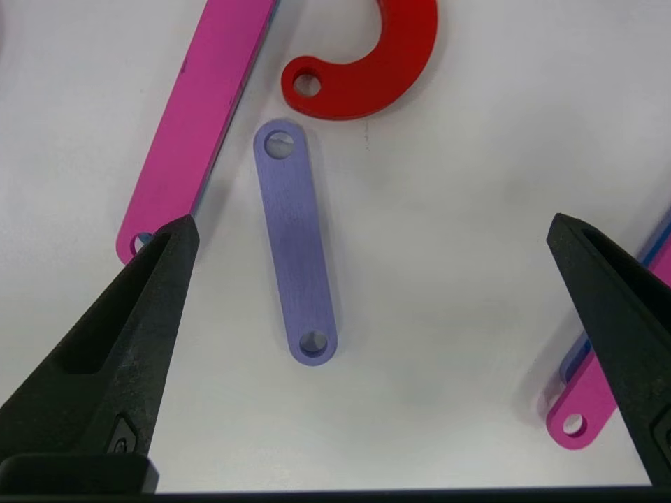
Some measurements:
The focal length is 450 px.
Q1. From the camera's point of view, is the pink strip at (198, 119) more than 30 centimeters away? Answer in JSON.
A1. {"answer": false}

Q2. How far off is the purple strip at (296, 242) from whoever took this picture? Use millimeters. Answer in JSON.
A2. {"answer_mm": 160}

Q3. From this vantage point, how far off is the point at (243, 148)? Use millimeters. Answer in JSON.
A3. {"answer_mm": 161}

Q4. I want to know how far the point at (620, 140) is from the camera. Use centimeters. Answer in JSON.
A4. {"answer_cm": 16.9}

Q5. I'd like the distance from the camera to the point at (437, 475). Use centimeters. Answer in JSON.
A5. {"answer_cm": 17.7}

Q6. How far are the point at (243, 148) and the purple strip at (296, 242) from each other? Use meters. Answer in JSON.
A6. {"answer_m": 0.038}

